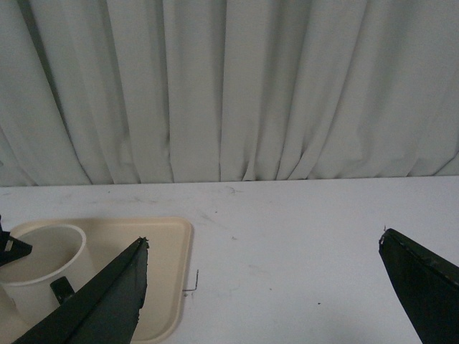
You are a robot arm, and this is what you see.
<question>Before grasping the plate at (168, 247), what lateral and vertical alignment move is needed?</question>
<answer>105mm left and 255mm down.</answer>
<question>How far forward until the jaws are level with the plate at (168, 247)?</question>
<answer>Estimated 257mm.</answer>
